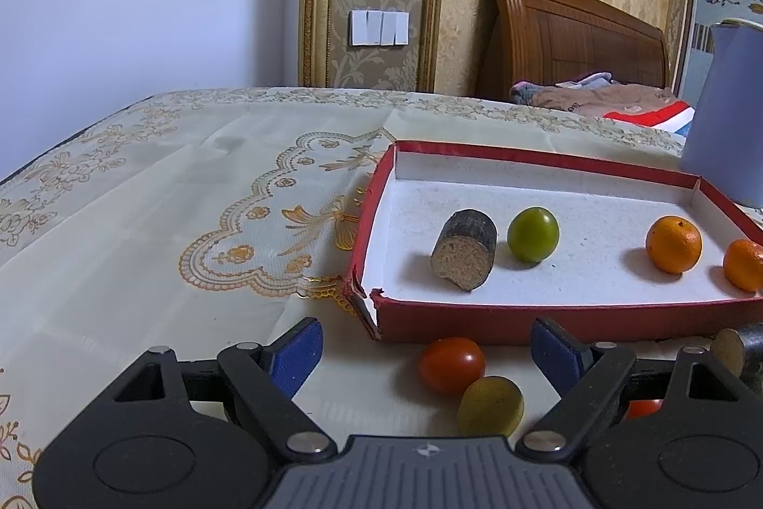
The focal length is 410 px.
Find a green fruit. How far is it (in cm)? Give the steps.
Location: (534, 231)
Opposite edges: (510, 250), (555, 220)
Span in the image = √((555 - 510)² + (250 - 220)²) = 54 px
True span ≈ 3.4 cm
Depth = focal length × true span / span in the image = 410 × 3.4 / 54 = 25.8 cm
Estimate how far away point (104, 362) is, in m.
0.144
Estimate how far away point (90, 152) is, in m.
0.365
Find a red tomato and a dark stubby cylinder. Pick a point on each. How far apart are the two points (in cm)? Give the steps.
Red tomato: at (450, 363), depth ≈ 15.7 cm
Dark stubby cylinder: at (462, 258), depth ≈ 21.6 cm
Difference in the image plane ≈ 3.9 cm
Depth difference = 21.6 - 15.7 = 5.9 cm
Total distance = √(difference in the image plane² + depth difference²) = √(3.9² + 5.9²) = 7.1 cm
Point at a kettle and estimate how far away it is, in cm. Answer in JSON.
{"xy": [741, 139], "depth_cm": 38.0}
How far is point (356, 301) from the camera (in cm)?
17.0
